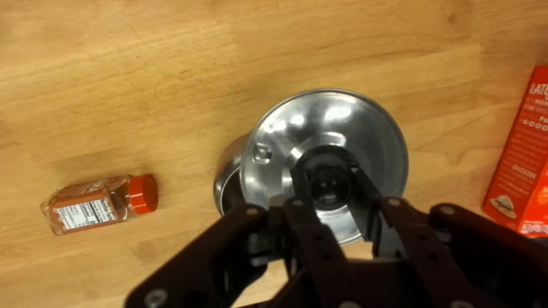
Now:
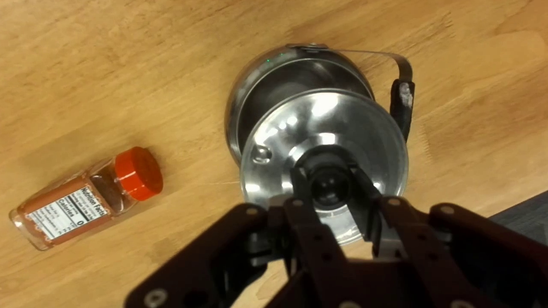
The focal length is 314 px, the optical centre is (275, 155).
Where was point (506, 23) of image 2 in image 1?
[425, 145]
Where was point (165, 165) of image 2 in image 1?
[162, 188]
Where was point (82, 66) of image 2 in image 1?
[120, 109]
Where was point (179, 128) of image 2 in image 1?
[179, 165]
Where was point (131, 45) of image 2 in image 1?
[160, 103]
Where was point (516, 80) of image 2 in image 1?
[426, 183]
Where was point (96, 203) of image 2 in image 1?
[108, 211]
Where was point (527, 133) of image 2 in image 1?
hidden
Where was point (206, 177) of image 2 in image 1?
[191, 203]
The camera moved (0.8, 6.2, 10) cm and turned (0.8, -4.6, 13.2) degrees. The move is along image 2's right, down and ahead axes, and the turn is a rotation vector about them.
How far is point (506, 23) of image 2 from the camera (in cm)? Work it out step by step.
In image 1: (425, 145)
Lens distortion: small
Corrected for the turn = (425, 145) rotated by (-0.8, 4.6, -13.2) degrees = (451, 111)
Shift in y = 111 - 23 = 88 px
Pixels from centre = 111 - 155 = -44 px
Depth = (focal length · move down - pixels from centre · move ahead) / shift = (314 · 6.2 - (-44) · 10) / 88 = (1946.8 - (-440)) / 88 = 2386.8 / 88 = 27.1 cm
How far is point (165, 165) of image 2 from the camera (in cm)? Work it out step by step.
In image 1: (162, 188)
Lens distortion: small
Corrected for the turn = (162, 188) rotated by (-0.8, 4.6, -13.2) degrees = (200, 213)
Shift in y = 213 - 165 = 48 px
Pixels from centre = 213 - 155 = 58 px
Depth = (focal length · move down - pixels from centre · move ahead) / shift = (314 · 6.2 - 58 · 10) / 48 = (1946.8 - 580) / 48 = 1366.8 / 48 = 28.5 cm
